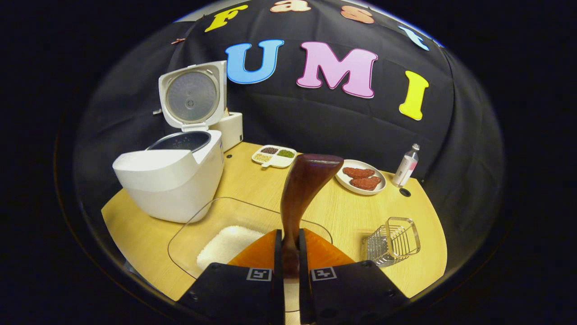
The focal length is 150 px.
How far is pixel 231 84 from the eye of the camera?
62.5 cm

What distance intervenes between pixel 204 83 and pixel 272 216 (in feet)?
1.503

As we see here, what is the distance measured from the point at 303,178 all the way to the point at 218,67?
0.418 metres

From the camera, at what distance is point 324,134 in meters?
0.669

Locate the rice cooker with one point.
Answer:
(173, 178)

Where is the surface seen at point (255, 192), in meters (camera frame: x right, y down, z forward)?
(-0.092, 0.085, 0.395)

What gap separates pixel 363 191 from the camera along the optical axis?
1.300 feet

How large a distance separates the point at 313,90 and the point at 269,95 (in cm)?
21.9

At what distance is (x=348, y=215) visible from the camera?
1.077 ft

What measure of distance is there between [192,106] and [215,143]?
197 millimetres

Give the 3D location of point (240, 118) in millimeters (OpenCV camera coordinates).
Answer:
(-230, -255, 624)

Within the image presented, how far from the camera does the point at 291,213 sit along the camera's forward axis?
10.3 cm

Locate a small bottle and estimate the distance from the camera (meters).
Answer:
[405,160], 0.395 meters

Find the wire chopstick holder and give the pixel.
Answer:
[392,241]

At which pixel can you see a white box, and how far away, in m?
[231, 128], 0.578 m

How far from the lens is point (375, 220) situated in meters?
0.307

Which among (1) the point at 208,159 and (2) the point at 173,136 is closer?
(1) the point at 208,159

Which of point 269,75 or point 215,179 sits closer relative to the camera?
point 215,179

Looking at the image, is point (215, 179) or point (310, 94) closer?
point (215, 179)

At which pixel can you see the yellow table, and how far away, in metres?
(342, 216), 0.324 metres

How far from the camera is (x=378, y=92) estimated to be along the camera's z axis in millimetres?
486

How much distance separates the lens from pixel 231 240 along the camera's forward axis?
0.747ft

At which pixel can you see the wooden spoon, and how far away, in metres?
(304, 189), 0.092 metres
